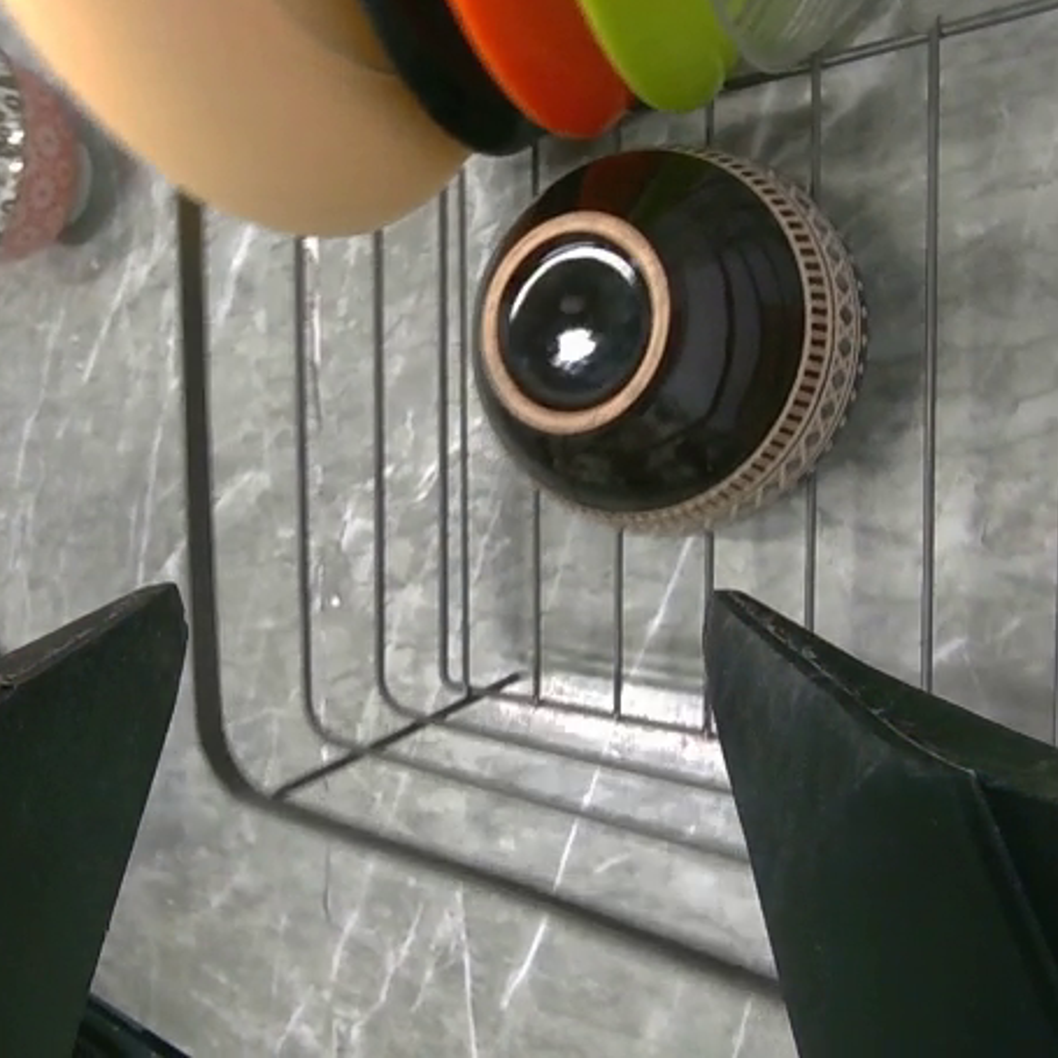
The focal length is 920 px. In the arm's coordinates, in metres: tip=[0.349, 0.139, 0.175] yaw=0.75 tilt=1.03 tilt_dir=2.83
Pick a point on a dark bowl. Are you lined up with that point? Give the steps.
Dark bowl: at (673, 315)
Where the gripper would land, going straight down: (802, 542)
Error right in the image ≈ -0.001 m
Error up in the image ≈ 0.057 m
Image right, in the arm's axes = (cos(yaw), sin(yaw)) = (cos(0.75), sin(0.75)) = (0.732, 0.682)
Image up, in the arm's axes = (-sin(yaw), cos(yaw)) = (-0.682, 0.732)
Move = error right * image right + error up * image up = -0.001 * (0.732, 0.682) + 0.057 * (-0.682, 0.732) = (-0.040, 0.041) m
Goal = tip + move = (0.349, 0.139) + (-0.040, 0.041) = (0.309, 0.180) m
Length of the move = sqrt((-0.040)^2 + 0.041^2) = 0.057 m
Lined up (within 0.02 m)? 0.057 >= 0.02, so no
